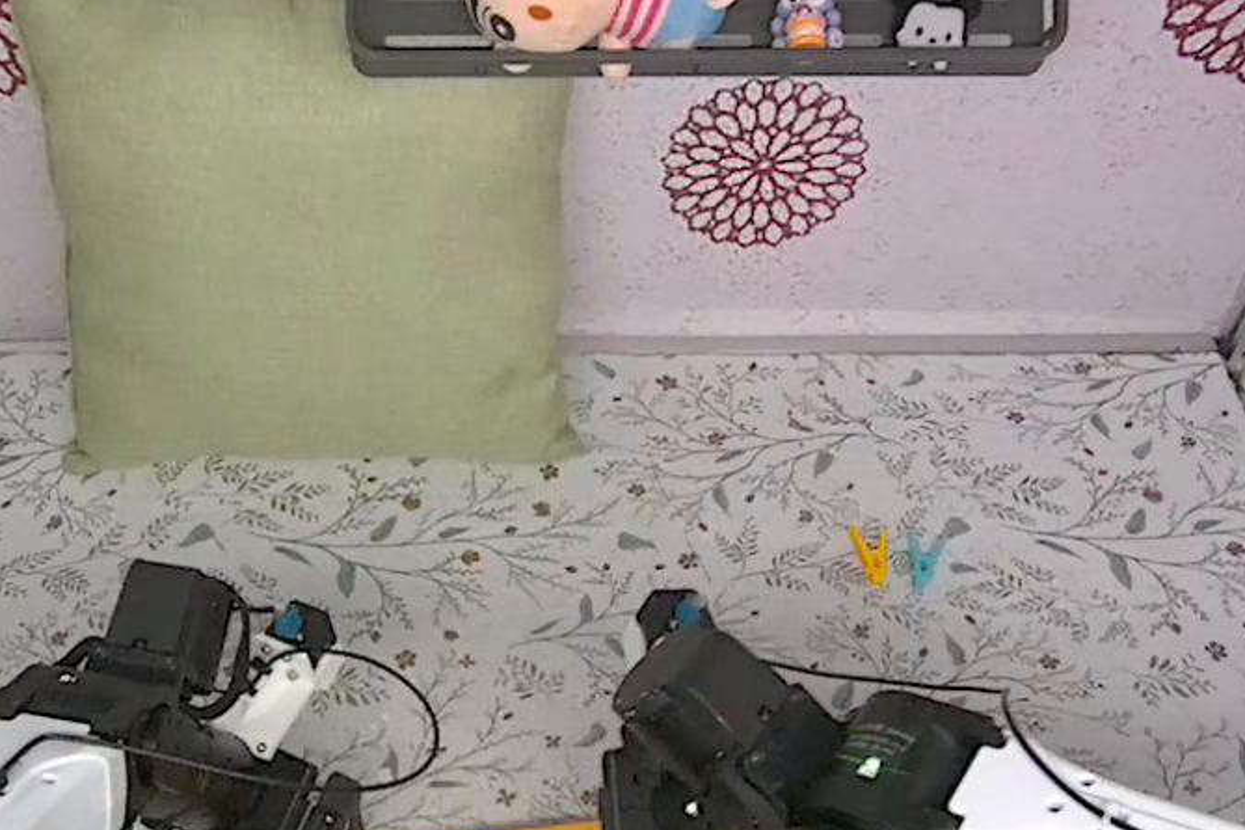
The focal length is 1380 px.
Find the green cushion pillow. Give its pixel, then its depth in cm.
(402, 229), 100.1 cm
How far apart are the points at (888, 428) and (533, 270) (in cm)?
35.8
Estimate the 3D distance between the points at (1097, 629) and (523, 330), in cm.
49.4
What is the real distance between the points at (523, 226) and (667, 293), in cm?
27.0
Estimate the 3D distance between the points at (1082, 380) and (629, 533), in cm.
44.3
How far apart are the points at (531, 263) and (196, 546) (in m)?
0.352
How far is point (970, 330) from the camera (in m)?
1.283
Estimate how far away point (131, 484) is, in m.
1.144
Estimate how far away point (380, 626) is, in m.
1.060
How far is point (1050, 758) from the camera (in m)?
0.545
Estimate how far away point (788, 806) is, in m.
0.601
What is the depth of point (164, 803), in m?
0.720
